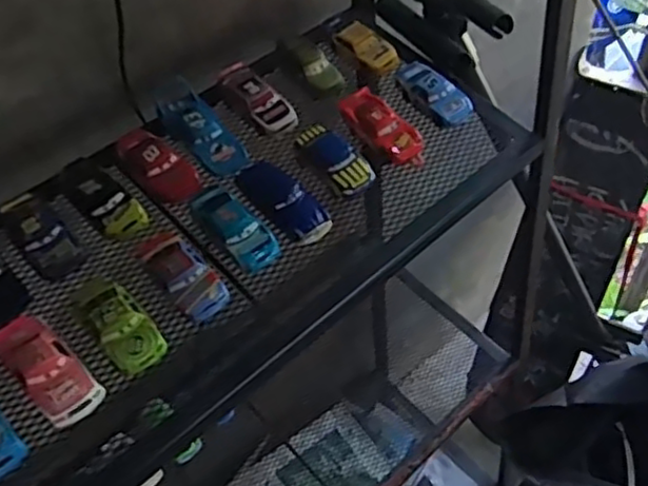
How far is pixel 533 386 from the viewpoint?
4.768 ft

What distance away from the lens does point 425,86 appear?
23.93 inches

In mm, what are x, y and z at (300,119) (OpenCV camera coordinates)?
(-17, -110, 648)

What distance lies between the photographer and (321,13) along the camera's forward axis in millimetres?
730

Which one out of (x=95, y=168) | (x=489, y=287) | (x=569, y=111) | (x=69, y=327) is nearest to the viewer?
(x=69, y=327)

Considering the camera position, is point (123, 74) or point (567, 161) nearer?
point (123, 74)

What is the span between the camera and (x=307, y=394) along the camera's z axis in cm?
129.0

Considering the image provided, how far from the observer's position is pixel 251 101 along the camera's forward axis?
61.5 cm

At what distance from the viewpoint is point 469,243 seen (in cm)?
139.8

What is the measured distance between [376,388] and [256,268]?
0.940 metres

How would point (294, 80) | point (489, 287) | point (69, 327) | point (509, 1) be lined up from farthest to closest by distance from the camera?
point (489, 287)
point (509, 1)
point (294, 80)
point (69, 327)

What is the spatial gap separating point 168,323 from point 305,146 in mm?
179

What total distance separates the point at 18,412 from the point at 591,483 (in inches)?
26.73

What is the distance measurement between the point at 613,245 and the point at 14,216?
107.3cm

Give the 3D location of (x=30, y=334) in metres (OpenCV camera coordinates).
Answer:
(-0.186, 0.061, 0.500)

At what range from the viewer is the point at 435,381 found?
1.518m

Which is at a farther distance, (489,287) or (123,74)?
(489,287)

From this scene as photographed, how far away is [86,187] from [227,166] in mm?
103

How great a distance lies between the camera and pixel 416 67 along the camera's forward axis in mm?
629

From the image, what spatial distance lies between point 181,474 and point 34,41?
0.812 meters

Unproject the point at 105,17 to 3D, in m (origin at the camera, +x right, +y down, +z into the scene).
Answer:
(-0.161, -0.172, 0.586)

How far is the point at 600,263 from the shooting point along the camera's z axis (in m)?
1.320

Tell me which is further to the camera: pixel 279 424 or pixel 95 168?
pixel 279 424
